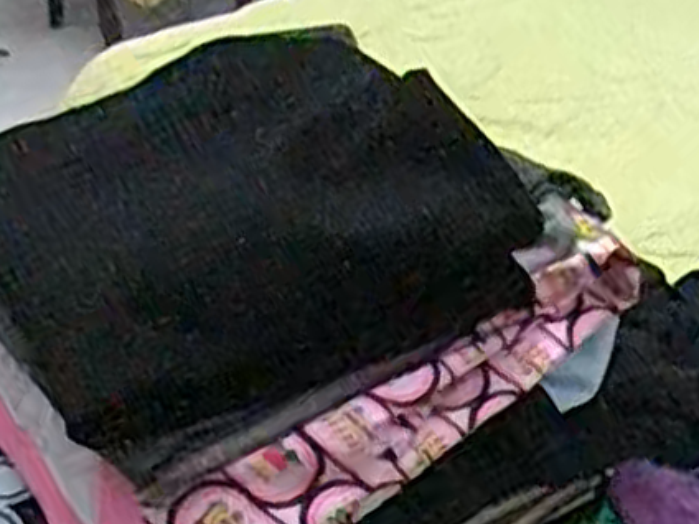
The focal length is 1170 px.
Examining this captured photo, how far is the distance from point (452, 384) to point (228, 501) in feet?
0.416

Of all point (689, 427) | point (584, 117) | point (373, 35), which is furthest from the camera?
point (373, 35)

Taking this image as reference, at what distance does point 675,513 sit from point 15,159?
42.0cm

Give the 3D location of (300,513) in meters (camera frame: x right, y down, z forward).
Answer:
(-0.023, 0.118, 0.554)

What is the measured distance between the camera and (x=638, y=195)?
104.8cm

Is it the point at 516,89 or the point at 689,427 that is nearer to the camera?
the point at 689,427

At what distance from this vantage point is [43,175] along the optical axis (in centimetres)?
62.3

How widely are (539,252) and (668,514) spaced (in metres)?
0.182

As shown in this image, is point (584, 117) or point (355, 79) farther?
point (584, 117)

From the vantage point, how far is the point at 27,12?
218.0 centimetres

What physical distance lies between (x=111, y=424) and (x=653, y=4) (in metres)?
0.996

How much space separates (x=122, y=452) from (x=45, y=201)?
146 millimetres

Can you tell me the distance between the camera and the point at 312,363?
569 millimetres

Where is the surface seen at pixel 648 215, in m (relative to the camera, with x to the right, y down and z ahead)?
(0.265, -0.042, 1.024)

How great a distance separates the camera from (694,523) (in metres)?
0.670

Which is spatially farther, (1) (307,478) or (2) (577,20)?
(2) (577,20)

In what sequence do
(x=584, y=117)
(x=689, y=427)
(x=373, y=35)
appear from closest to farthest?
1. (x=689, y=427)
2. (x=584, y=117)
3. (x=373, y=35)

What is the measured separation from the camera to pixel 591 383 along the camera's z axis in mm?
646

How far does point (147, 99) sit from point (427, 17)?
0.760 m

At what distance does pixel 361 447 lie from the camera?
562 millimetres

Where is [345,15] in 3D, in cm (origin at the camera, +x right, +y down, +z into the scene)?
(-0.5, -28.4, 135.0)

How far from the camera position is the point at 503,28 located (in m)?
1.328

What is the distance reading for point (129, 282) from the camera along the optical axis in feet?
1.929
